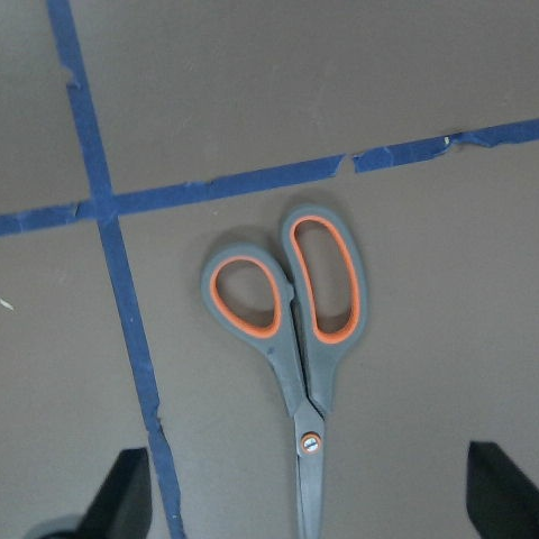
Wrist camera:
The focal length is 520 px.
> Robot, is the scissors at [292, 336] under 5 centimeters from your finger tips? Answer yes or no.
no
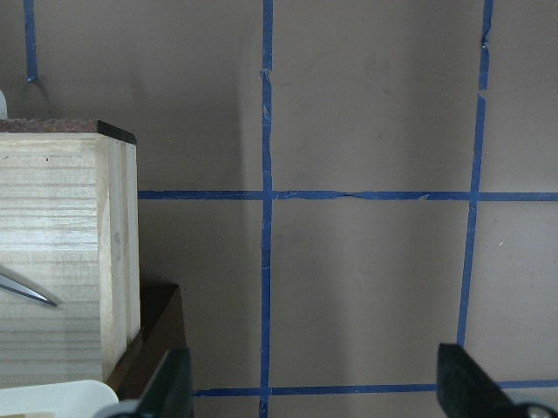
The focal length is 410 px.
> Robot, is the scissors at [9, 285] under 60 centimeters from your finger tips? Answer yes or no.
yes
